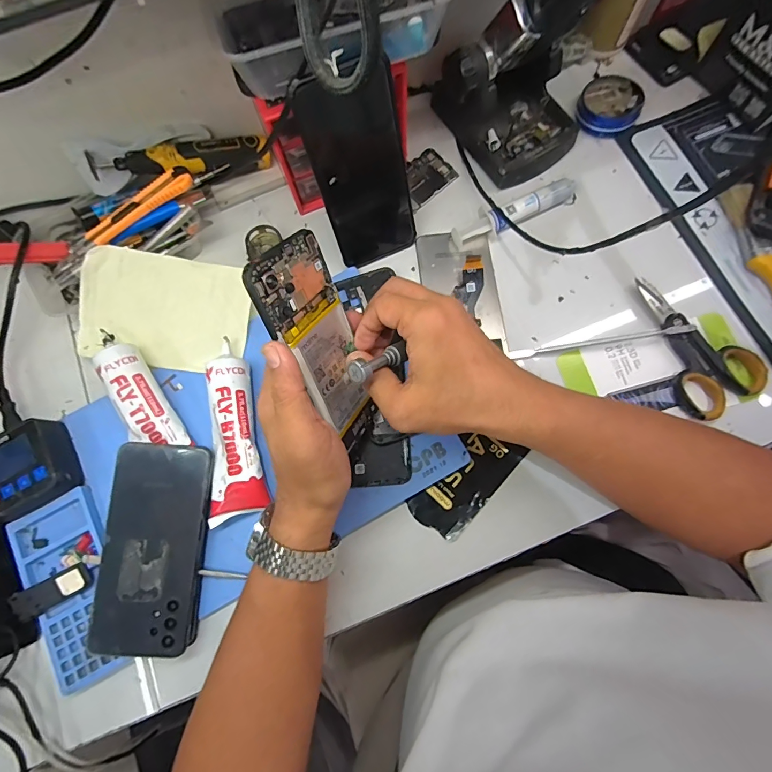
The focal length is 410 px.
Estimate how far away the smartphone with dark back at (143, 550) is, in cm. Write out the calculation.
Opposite edges: (162, 445), (140, 657)
Actual span across the view ≈ 17.3 cm
Span in the image = √((162 - 140)² + (657 - 445)²) = 213 px
Depth = focal length · actual span / span in the image = 410 · 17.3 / 213 = 33.3 cm
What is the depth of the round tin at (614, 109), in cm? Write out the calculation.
Opposite edges: (576, 105), (643, 105)
Actual span across the view ≈ 7.2 cm
Span in the image = 643 - 576 = 67 px
Depth = focal length · actual span / span in the image = 410 · 7.2 / 67 = 44.1 cm
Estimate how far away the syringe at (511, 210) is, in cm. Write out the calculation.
Opposite edges: (451, 237), (576, 186)
Actual span across the view ≈ 13.6 cm
Span in the image = √((576 - 451)² + (237 - 186)²) = 135 px
Depth = focal length · actual span / span in the image = 410 · 13.6 / 135 = 41.3 cm
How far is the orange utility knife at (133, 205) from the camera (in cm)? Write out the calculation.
Opposite edges: (86, 241), (189, 174)
Actual span across the view ≈ 11.6 cm
Span in the image = √((189 - 86)² + (241 - 174)²) = 123 px
Depth = focal length · actual span / span in the image = 410 · 11.6 / 123 = 38.7 cm
